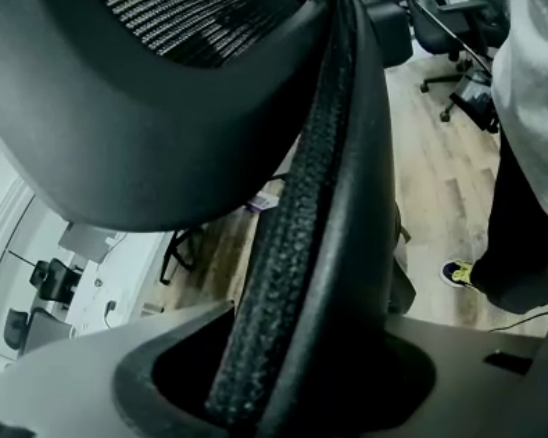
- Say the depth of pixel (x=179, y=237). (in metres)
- 2.03 m
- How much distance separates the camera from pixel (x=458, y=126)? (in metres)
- 0.98 m
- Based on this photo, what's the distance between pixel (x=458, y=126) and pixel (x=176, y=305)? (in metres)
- 2.51 m
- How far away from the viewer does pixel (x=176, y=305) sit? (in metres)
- 1.71 m
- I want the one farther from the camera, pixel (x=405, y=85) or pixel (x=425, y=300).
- pixel (x=405, y=85)
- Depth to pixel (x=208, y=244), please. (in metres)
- 1.87 m
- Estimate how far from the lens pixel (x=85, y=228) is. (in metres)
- 0.91 m
